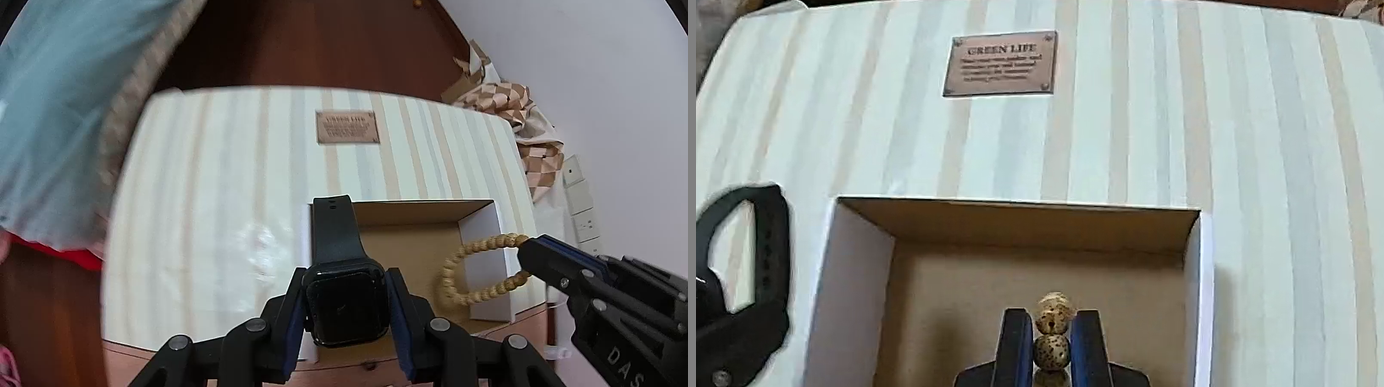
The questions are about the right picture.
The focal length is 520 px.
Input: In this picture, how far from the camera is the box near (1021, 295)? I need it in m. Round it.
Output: 0.28 m.
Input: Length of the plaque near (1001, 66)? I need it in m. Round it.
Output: 0.07 m.
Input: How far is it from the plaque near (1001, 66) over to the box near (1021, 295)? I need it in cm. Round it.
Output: 15 cm.
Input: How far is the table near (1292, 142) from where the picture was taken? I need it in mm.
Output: 288 mm.
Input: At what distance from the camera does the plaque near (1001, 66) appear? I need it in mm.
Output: 340 mm.
